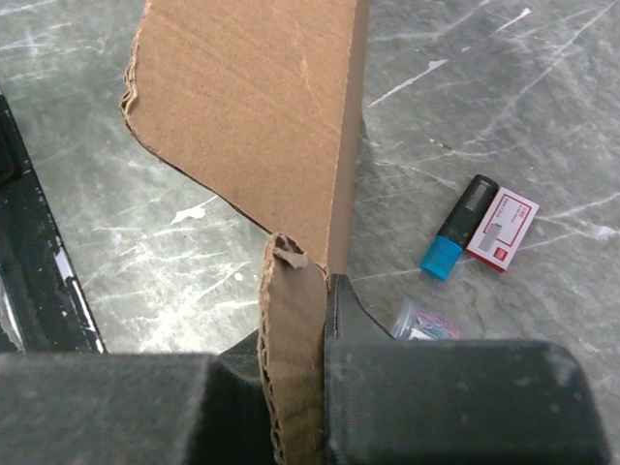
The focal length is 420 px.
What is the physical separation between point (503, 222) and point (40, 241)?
44.5 centimetres

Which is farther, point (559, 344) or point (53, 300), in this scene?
point (53, 300)

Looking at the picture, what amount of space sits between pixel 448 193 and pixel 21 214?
1.407 feet

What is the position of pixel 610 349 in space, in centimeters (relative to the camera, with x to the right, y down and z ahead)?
(24.8, 9.6, 32.3)

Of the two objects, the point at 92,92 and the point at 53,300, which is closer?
the point at 53,300

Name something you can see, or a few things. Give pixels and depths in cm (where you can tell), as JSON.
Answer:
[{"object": "small red-and-white box", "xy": [503, 230], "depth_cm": 35.3}, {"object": "blue cap", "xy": [441, 258], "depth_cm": 35.5}, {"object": "small clear packet", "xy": [422, 321]}]

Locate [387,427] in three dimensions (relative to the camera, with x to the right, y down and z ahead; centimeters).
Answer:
(0.6, 1.4, 3.0)

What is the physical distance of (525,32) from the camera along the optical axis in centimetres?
42.8

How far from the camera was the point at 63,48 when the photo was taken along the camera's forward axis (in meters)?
0.519

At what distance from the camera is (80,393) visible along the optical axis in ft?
0.110

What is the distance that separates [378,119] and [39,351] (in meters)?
0.386

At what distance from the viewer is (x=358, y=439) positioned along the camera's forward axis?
0.029m

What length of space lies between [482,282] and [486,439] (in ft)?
1.174

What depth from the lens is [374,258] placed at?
37.9cm

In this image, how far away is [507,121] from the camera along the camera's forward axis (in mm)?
400

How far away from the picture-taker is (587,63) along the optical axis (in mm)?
405

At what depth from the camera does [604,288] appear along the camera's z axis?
1.110 ft
